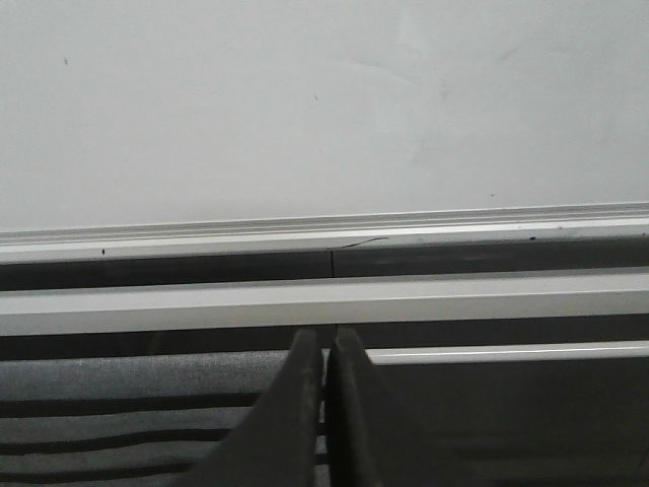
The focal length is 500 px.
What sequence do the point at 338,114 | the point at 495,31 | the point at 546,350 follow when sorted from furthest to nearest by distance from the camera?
1. the point at 546,350
2. the point at 338,114
3. the point at 495,31

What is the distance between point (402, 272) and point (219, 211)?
0.362 ft

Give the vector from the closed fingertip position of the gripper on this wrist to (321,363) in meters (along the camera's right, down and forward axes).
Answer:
(0.000, -0.007, -0.022)

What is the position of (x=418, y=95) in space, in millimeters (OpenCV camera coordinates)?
(41, -56, 222)

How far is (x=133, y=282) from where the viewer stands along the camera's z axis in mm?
297

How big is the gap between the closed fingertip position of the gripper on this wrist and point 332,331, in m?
0.20

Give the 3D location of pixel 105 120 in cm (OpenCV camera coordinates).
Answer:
(-10.1, -4.8, 23.2)

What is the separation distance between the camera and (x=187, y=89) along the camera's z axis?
0.732ft

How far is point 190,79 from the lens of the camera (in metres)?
0.22

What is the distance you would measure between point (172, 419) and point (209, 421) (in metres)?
0.03

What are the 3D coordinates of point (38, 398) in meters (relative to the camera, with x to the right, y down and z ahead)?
(-0.196, 0.119, 0.344)

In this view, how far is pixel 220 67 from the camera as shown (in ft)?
0.71

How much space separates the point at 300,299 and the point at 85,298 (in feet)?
0.42

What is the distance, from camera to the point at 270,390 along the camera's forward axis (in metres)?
0.08

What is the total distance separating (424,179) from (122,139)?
0.480ft

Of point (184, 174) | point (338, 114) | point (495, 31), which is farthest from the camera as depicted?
point (184, 174)

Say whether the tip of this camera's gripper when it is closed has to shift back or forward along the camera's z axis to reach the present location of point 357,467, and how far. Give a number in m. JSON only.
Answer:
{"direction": "back", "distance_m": 0.052}

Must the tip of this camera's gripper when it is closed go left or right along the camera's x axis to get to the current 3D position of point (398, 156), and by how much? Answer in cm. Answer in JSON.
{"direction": "right", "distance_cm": 3.5}

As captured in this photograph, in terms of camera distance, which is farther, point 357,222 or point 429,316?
point 429,316

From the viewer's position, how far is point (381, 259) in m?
0.28

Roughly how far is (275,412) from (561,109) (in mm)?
201

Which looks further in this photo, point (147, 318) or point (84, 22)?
point (147, 318)

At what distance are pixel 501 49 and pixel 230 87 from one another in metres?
0.12

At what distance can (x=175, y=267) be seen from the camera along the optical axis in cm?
28.5

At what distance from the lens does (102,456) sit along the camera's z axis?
38.3 cm

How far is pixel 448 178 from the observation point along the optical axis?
24.6 centimetres

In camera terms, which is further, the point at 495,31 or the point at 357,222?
the point at 357,222
